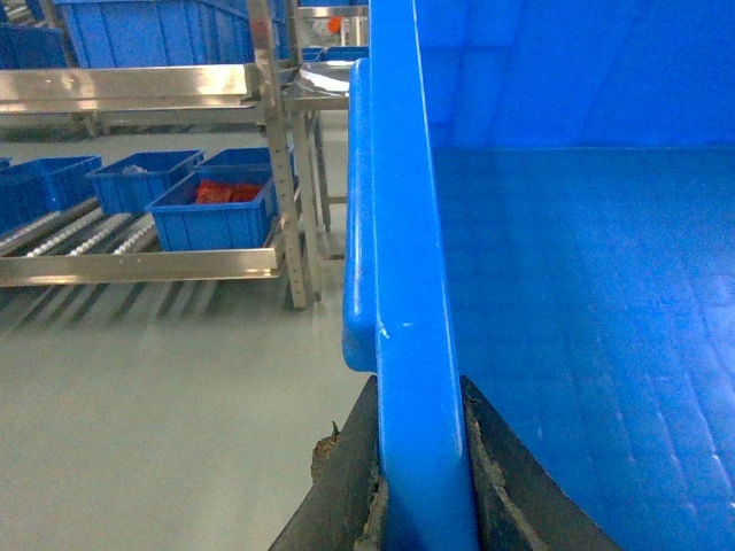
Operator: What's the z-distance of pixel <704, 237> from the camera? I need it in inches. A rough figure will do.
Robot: Depth: 12 inches.
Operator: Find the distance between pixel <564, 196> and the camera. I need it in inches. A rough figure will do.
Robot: It's 12 inches away.
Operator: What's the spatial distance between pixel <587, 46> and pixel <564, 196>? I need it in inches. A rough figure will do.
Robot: 4 inches
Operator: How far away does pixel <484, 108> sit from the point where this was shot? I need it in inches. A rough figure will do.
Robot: It's roughly 12 inches from the lens.
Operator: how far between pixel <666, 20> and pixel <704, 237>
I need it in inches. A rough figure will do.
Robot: Roughly 5 inches in a straight line.
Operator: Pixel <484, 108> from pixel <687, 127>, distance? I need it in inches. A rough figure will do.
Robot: 6 inches or so.
